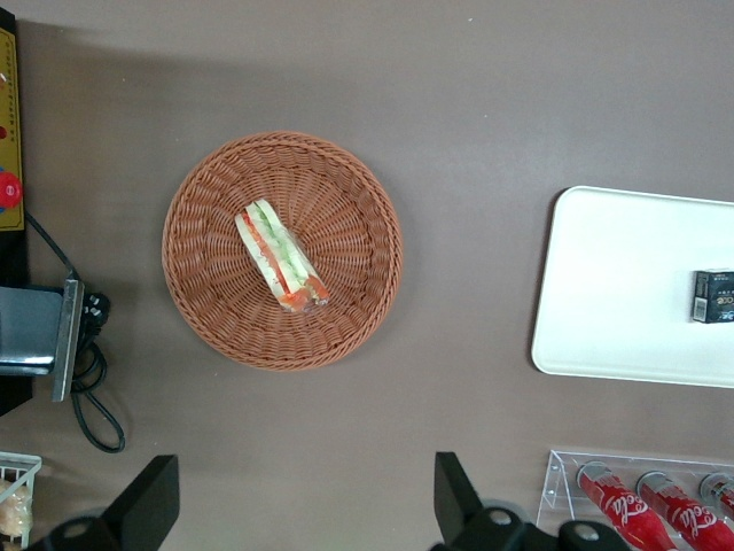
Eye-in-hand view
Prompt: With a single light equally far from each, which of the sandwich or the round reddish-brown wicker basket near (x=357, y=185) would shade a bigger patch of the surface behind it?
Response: The round reddish-brown wicker basket

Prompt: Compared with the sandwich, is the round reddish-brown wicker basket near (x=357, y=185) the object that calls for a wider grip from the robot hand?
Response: Yes

